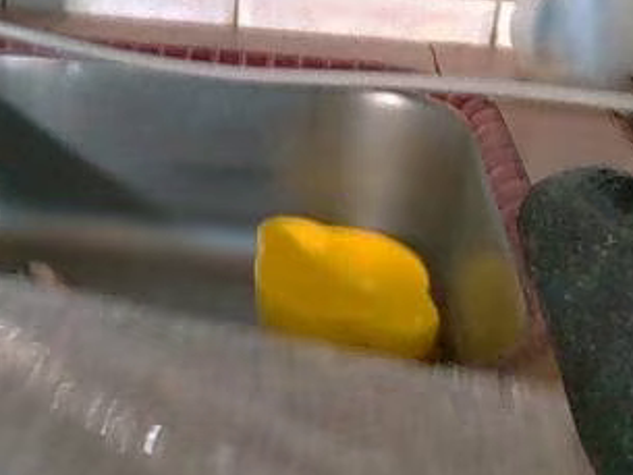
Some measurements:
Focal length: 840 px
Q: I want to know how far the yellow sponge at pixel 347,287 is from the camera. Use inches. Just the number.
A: 21.0
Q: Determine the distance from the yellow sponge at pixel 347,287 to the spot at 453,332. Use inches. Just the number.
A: 3.2
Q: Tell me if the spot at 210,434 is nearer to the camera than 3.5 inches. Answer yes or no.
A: no
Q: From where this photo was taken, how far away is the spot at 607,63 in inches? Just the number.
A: 20.8
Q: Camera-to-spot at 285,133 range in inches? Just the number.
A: 22.6
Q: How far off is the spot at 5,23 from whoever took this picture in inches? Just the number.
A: 21.8
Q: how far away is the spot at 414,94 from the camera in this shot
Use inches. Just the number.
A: 21.5
